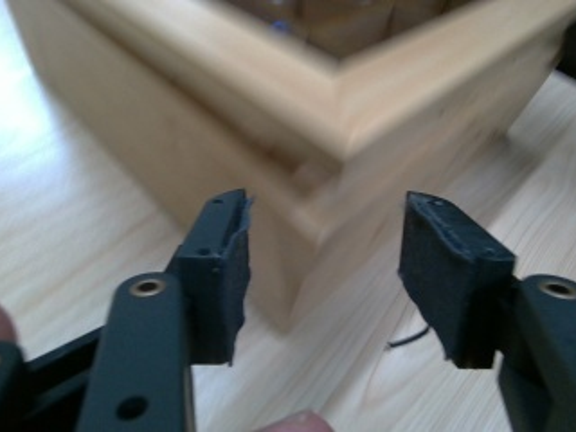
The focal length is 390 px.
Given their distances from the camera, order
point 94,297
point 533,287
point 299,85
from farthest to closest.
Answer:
point 94,297 > point 299,85 > point 533,287

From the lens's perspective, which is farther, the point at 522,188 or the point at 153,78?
the point at 522,188

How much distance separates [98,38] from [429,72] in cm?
12.3

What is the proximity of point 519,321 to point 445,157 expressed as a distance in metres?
0.127

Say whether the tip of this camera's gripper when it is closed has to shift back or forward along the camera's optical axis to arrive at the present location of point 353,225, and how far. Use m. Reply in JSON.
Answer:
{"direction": "forward", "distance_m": 0.027}

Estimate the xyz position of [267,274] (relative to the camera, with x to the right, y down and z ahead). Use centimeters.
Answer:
(-0.7, 2.1, 14.1)

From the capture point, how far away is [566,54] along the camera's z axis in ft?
0.658

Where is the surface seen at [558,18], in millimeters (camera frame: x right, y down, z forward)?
(116, -85, 166)

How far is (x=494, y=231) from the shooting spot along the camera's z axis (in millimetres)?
220

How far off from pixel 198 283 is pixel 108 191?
0.144 m

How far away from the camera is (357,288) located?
0.183 meters

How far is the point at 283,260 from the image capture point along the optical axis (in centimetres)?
12.1

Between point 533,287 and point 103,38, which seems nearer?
point 533,287

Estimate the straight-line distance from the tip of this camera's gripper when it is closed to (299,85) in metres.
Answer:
0.039

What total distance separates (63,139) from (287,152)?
0.159 meters

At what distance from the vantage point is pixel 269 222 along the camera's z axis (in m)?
0.113

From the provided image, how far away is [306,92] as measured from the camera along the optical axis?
10.6 cm

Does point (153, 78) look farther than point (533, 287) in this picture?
Yes

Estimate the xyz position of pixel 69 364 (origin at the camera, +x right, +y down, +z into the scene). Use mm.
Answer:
(-38, 26, 68)

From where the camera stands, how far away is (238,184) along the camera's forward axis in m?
0.118

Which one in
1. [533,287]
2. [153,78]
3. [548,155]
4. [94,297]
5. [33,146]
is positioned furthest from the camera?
[548,155]

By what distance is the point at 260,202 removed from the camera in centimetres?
11.1

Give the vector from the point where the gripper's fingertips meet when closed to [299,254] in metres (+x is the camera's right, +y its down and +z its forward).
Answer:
(-0.007, 0.009, 0.003)

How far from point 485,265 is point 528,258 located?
171 mm

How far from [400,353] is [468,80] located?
4.40 inches

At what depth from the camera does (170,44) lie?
11.7 centimetres

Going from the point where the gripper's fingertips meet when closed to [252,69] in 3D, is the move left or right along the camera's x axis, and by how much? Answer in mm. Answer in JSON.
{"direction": "left", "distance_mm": 20}
